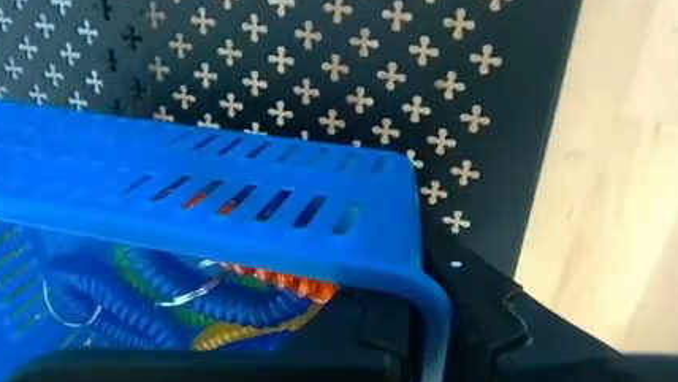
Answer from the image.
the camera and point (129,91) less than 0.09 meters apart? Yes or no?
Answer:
no
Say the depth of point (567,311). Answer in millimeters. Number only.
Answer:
325
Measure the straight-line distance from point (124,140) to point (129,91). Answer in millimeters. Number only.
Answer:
35
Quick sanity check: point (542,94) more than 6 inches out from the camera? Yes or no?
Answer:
no
